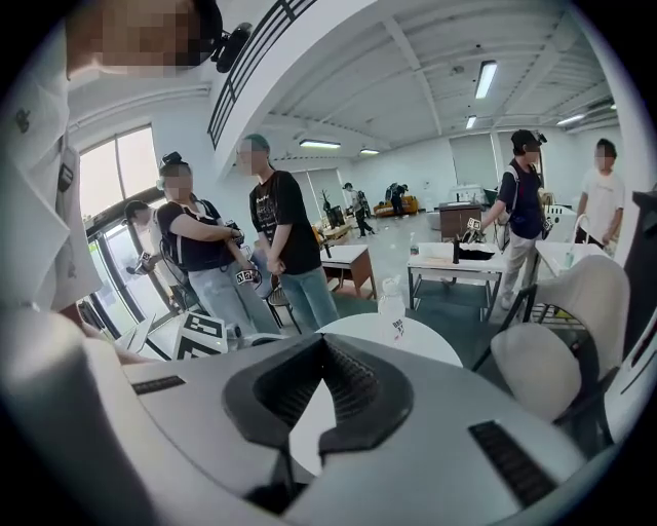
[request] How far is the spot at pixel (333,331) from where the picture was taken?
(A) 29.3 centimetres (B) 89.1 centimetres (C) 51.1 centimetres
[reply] C
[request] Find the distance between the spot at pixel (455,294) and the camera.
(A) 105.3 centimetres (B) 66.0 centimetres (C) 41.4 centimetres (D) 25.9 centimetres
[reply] A
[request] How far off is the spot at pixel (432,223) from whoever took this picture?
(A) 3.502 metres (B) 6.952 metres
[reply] A
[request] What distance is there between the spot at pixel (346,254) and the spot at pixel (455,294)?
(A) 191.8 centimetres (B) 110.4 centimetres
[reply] B
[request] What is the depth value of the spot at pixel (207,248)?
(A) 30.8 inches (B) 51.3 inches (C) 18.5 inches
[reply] A
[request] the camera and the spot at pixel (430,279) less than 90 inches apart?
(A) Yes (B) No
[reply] A
